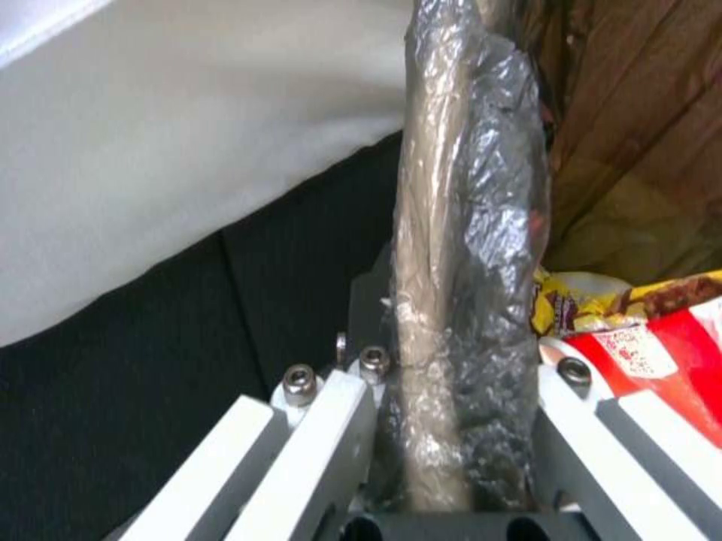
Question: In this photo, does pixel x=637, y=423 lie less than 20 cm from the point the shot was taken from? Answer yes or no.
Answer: Yes.

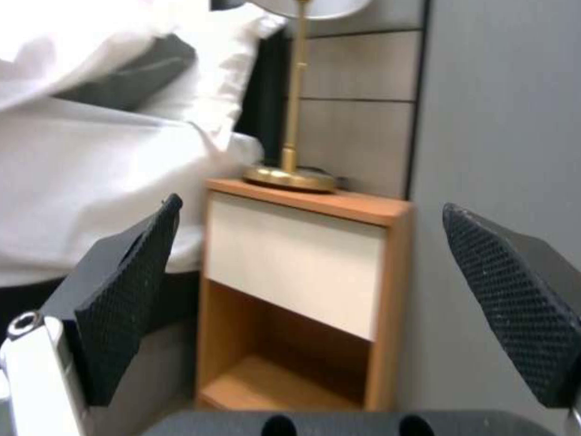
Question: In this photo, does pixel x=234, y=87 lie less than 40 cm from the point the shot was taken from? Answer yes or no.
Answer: No.

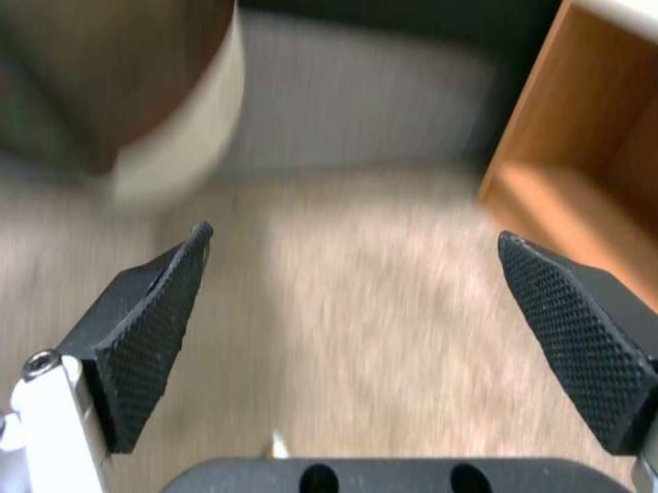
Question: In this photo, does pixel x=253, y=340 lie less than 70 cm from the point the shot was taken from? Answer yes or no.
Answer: Yes.

